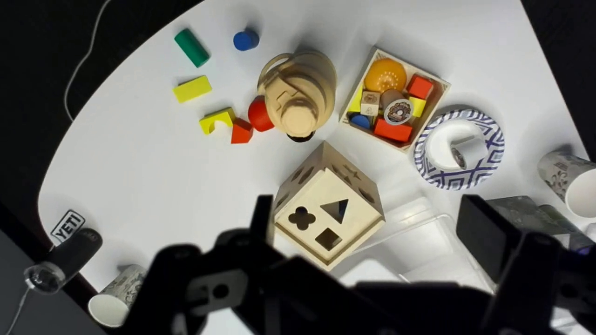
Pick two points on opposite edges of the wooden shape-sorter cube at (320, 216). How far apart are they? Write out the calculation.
Real span ≈ 18.3 cm
Endpoints: (296, 243), (362, 172)
Apparent span = √((362 - 296)² + (243 - 172)²) = 97 px
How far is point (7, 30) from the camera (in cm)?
145.8
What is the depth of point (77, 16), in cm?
139.0
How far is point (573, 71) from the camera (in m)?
1.311
